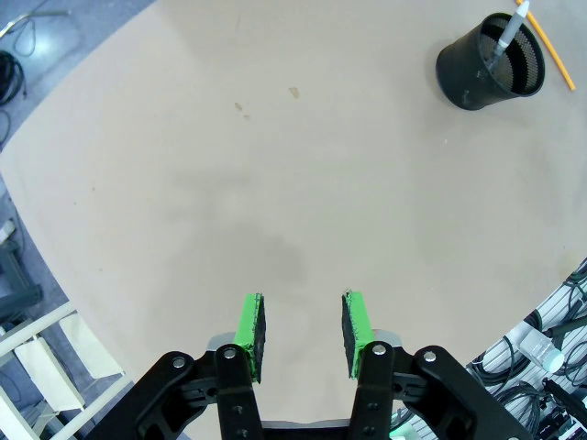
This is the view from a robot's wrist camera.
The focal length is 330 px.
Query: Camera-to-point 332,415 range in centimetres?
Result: 38.6
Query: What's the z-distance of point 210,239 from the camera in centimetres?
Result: 34.3
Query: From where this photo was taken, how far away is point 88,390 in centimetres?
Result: 128.1
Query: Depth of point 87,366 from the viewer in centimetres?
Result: 114.0
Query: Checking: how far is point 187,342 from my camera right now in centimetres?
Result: 36.4
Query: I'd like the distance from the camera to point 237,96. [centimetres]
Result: 31.9
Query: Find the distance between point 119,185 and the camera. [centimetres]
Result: 33.1
